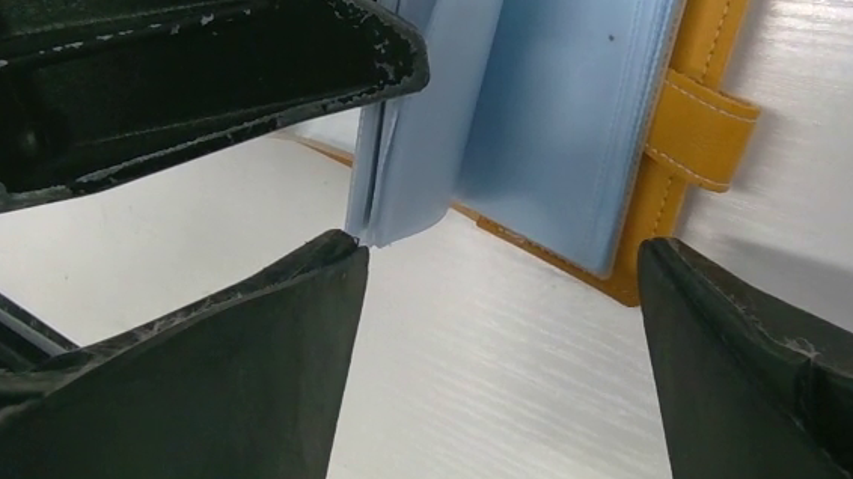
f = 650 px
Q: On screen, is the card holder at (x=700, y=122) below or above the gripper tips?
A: above
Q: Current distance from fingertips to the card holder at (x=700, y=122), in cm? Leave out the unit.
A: 5.8
